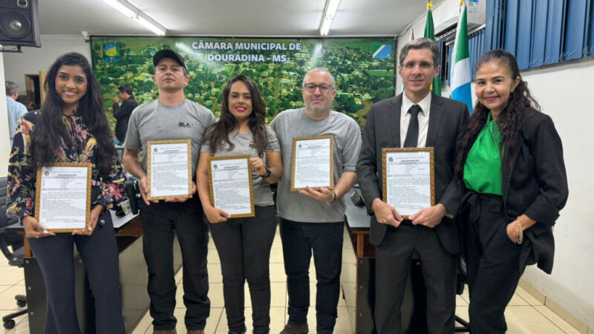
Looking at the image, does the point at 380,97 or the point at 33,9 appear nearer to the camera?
the point at 33,9

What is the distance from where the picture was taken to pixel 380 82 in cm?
749

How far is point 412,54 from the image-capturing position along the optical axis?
1.65 meters

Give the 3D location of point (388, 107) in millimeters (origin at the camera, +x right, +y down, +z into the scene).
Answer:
(447, -288, 1746)

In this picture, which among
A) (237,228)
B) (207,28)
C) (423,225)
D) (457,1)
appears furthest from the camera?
(207,28)

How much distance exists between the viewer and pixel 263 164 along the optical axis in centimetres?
188

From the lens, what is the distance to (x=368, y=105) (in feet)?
24.6

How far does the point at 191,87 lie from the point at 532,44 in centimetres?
608

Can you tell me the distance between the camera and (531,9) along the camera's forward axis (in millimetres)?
3037

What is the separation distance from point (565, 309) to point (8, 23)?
512 centimetres

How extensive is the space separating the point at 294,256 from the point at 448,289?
0.85 m

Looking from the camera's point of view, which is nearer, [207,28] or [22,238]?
[22,238]

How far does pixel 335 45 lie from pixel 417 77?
20.2 ft

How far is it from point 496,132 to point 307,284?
132 cm

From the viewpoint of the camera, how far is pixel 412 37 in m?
4.12

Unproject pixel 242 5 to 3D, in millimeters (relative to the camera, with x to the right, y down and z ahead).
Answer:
(-844, -2496, 5539)

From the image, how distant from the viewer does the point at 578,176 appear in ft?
8.23

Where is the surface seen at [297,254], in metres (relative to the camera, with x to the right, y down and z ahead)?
(0.00, 0.52, 2.11)

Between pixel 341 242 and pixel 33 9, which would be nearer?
pixel 341 242

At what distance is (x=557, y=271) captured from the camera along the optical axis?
107 inches

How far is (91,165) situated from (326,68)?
6318mm

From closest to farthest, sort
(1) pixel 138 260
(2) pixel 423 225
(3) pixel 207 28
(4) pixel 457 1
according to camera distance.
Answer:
(2) pixel 423 225 < (1) pixel 138 260 < (4) pixel 457 1 < (3) pixel 207 28

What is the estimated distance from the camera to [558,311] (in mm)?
2666
